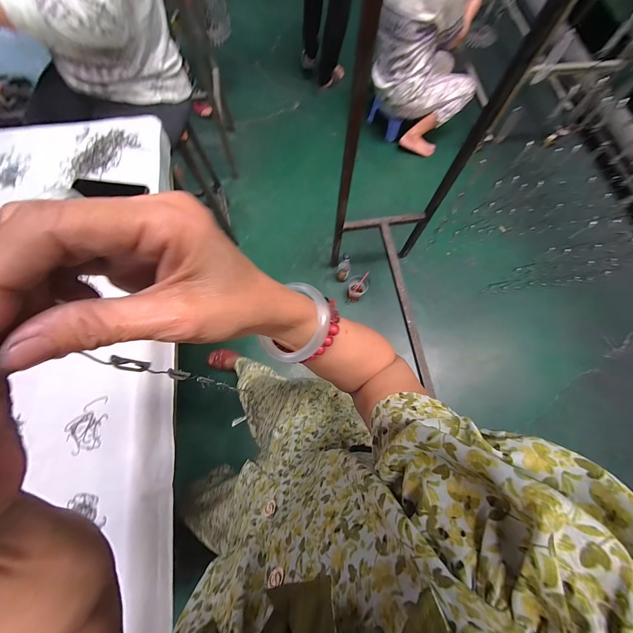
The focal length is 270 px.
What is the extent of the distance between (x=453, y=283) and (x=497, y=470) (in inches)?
55.60

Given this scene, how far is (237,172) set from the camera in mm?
1628

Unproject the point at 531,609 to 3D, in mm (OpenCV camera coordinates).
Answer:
(87, 118, 109)

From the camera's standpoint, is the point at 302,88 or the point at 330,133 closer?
the point at 330,133

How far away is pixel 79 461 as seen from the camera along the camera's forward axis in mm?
432

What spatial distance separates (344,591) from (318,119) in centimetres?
207.5

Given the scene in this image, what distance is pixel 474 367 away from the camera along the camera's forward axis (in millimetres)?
1296

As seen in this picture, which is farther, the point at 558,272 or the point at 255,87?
the point at 255,87

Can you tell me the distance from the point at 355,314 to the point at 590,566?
133.0 centimetres

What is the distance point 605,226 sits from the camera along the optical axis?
28.0cm

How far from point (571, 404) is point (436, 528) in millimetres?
1564

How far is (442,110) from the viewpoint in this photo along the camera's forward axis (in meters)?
1.414

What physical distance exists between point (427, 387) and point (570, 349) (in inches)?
32.03

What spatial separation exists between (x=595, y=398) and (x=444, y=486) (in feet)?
5.235

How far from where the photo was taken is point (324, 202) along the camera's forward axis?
64.37 inches

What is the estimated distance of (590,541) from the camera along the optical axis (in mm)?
108

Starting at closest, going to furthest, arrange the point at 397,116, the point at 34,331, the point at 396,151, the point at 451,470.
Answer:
the point at 34,331
the point at 451,470
the point at 397,116
the point at 396,151

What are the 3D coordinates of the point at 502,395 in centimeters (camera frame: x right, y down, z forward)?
(87.3, 37.1, 127.2)

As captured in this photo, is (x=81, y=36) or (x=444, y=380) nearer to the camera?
(x=81, y=36)

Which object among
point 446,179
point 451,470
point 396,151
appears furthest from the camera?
point 396,151

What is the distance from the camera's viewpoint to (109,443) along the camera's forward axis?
0.447 meters

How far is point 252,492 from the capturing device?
38.7 cm

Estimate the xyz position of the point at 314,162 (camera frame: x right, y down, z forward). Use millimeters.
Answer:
(-9, -925, 1629)
